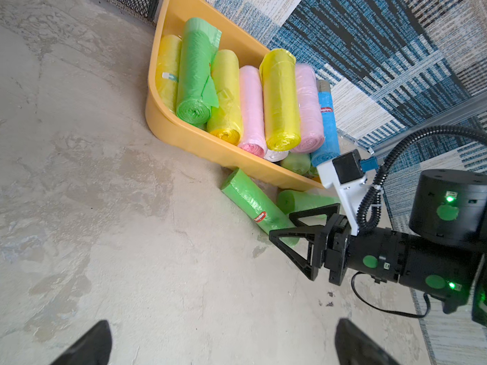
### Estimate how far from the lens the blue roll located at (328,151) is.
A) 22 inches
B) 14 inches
B

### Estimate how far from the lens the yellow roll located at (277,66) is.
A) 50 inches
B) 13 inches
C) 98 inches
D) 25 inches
B

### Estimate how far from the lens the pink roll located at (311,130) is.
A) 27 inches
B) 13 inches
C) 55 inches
B

